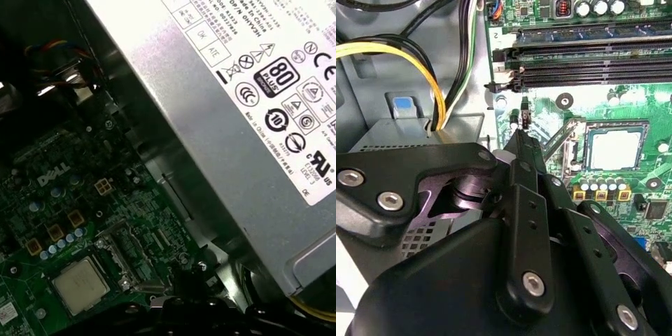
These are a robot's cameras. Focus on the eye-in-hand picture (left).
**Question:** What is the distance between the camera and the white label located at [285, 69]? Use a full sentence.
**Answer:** From the viewpoint of this photo, the white label located at [285, 69] is 8.1 centimeters away.

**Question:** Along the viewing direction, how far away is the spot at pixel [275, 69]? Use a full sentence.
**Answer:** As far as I can tell, the spot at pixel [275, 69] is 8.1 centimeters from the camera.

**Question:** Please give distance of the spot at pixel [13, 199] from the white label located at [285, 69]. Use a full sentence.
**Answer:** Between the spot at pixel [13, 199] and the white label located at [285, 69], the distance is 21.2 centimeters.

